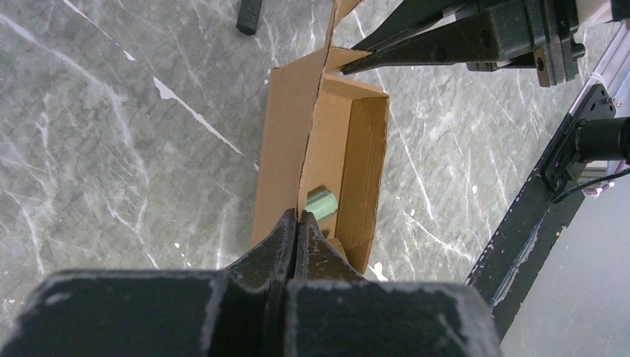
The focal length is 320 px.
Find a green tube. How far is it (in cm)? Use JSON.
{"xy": [320, 201], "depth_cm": 31.6}
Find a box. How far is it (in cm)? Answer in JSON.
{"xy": [325, 134], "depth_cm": 32.1}
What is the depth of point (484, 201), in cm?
43.6
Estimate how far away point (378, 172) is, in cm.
30.8
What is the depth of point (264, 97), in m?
0.312
